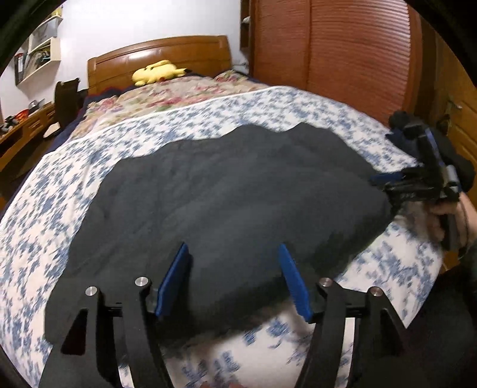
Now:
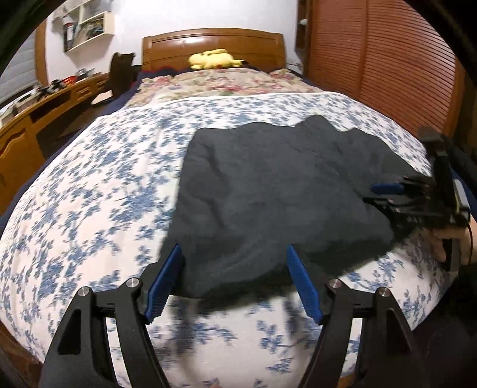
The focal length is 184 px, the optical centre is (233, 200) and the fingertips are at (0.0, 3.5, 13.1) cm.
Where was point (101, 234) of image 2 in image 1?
[40, 291]
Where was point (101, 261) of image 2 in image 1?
[42, 317]
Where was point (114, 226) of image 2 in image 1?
[47, 283]
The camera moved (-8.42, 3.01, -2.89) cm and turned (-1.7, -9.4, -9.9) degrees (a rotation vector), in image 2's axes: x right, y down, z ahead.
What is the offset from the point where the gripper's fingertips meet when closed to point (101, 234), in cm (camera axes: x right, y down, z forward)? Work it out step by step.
In image 1: (40, 291)
Lens distortion: too large to triangulate
Depth by eye: about 18.5 cm
Right of the camera: about -16.7 cm
Down from the camera: about 4.2 cm
Offset = (right, down, depth) - fingertips = (-16.7, 4.2, 18.5) - (0.0, 3.5, 13.1) = (-16.7, 0.7, 5.4) cm
Between the fingers? no
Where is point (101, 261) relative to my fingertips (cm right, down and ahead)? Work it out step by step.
In image 1: (42, 317)
Lens distortion: too large to triangulate
Depth by eye: about 15.4 cm
Right of the camera: about -14.5 cm
Down from the camera: about 6.6 cm
Offset = (right, down, depth) - fingertips = (-14.5, 6.6, 15.4) - (0.0, 3.5, 13.1) = (-14.5, 3.1, 2.3) cm
Between the fingers? no
